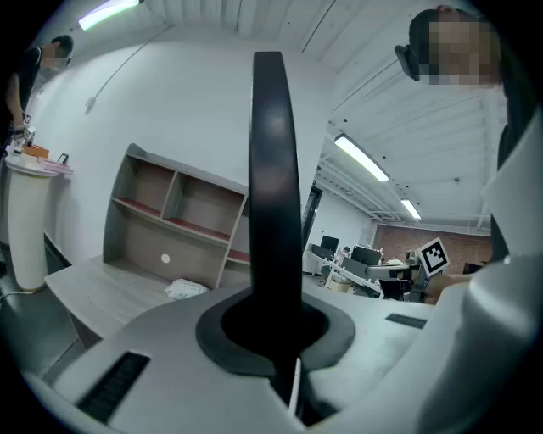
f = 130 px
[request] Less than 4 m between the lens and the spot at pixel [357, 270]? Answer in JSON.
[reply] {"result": true}
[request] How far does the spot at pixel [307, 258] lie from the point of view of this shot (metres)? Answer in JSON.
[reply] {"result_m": 3.66}
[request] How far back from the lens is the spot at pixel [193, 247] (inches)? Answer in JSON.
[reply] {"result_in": 23}
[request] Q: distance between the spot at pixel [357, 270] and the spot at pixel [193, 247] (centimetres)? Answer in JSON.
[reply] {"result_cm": 264}
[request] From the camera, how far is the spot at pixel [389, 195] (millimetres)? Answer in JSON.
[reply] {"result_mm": 2783}
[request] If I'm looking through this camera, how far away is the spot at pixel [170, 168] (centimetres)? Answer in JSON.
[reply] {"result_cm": 44}
